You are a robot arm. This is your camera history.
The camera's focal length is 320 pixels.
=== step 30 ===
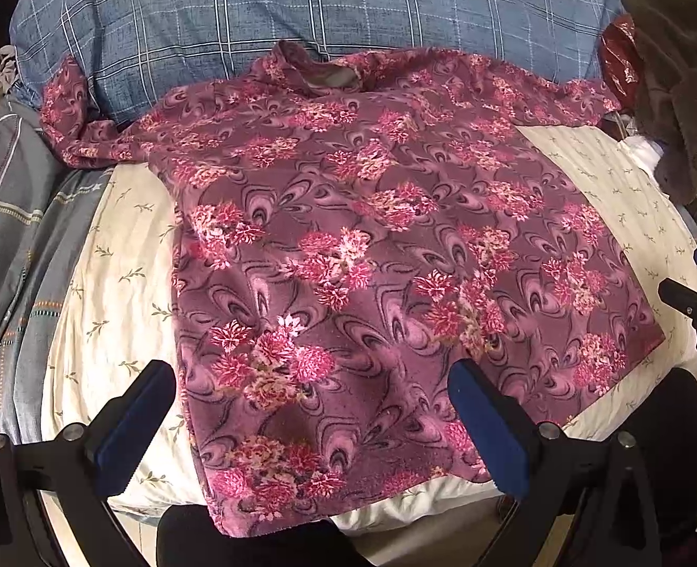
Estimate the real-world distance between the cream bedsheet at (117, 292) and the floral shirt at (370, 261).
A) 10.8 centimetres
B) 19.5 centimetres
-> B) 19.5 centimetres
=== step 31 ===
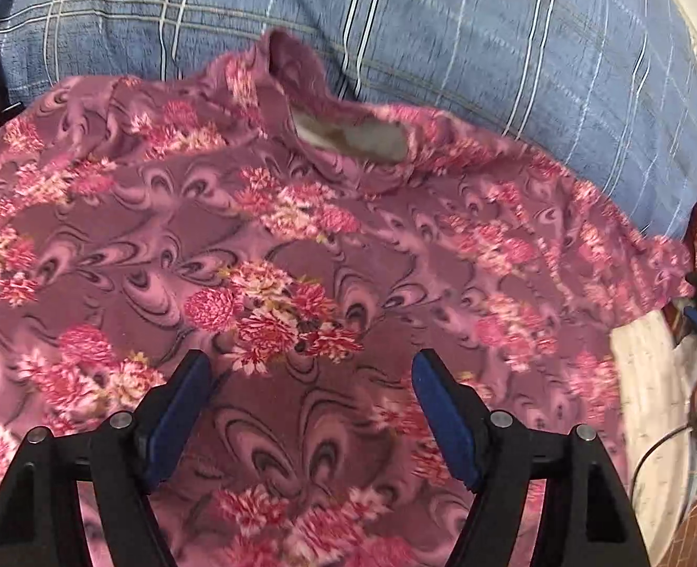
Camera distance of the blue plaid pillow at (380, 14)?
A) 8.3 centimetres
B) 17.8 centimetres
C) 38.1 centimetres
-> B) 17.8 centimetres
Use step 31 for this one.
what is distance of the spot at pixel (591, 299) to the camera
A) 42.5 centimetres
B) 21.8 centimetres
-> B) 21.8 centimetres
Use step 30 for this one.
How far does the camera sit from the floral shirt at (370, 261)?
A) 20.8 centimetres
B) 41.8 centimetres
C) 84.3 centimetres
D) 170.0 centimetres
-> A) 20.8 centimetres
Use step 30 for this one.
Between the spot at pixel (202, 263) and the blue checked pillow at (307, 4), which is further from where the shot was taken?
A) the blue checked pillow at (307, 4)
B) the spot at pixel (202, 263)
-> A) the blue checked pillow at (307, 4)
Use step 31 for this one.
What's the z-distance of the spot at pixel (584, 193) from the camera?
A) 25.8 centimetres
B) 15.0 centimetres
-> A) 25.8 centimetres
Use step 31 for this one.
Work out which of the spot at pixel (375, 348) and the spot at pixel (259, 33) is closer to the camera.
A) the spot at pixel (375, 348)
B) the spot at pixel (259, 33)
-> A) the spot at pixel (375, 348)
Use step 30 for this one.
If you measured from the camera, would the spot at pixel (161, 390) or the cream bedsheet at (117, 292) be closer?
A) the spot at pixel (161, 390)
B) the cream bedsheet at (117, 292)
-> A) the spot at pixel (161, 390)
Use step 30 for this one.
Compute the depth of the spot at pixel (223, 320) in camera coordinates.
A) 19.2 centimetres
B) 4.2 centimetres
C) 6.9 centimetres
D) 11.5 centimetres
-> A) 19.2 centimetres
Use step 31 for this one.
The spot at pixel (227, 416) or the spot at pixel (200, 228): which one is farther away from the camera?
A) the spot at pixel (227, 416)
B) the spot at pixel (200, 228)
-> B) the spot at pixel (200, 228)
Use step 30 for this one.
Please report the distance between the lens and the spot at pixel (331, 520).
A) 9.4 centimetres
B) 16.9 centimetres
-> B) 16.9 centimetres
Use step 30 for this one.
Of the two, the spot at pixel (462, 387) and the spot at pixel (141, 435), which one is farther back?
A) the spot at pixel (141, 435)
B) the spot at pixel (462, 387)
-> B) the spot at pixel (462, 387)
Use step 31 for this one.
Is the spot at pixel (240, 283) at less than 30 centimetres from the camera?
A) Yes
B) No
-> A) Yes
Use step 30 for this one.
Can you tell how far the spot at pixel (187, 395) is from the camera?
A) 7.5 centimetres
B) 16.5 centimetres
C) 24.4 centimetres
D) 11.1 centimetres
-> B) 16.5 centimetres
